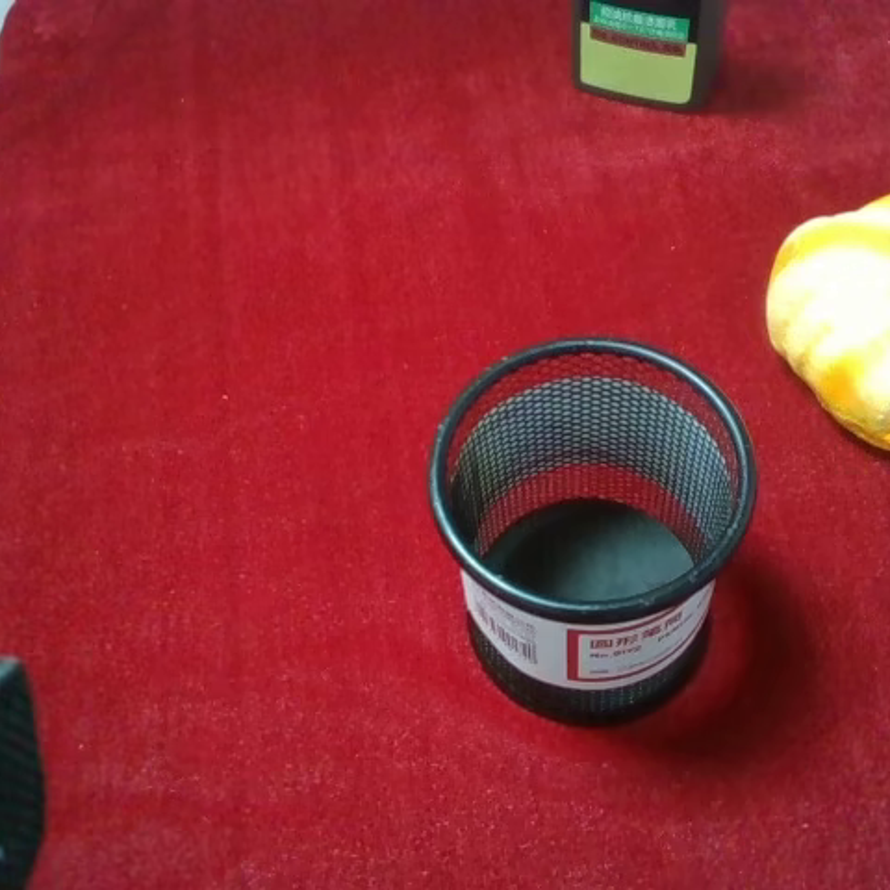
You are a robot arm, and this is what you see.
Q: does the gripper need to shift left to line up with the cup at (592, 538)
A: no
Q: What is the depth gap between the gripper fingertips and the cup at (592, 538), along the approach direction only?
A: approx. 25.2 centimeters
